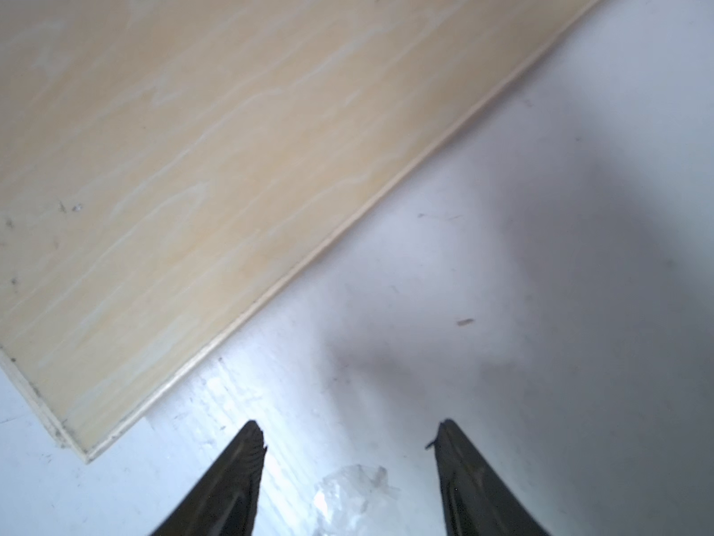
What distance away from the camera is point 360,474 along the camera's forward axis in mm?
136

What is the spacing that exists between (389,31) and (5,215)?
0.174 metres

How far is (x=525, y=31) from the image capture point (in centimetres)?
13.5

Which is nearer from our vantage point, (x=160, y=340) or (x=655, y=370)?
(x=160, y=340)

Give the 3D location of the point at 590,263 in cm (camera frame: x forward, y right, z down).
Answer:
(14.7, 11.2, -0.2)

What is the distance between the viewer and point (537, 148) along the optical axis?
0.146 meters

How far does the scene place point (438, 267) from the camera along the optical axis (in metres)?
0.141

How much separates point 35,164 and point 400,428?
18.6 centimetres

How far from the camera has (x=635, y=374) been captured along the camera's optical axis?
0.147 m

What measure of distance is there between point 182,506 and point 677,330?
212 millimetres

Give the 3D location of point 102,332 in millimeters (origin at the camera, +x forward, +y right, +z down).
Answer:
(121, -104, 24)

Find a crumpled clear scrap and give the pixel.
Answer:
[356, 486]

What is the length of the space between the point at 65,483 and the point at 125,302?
0.257 ft

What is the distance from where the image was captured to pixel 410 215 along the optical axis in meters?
0.140

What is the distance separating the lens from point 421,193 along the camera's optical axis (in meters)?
0.141

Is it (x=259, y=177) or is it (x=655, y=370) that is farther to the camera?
(x=655, y=370)

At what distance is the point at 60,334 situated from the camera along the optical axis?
119 millimetres
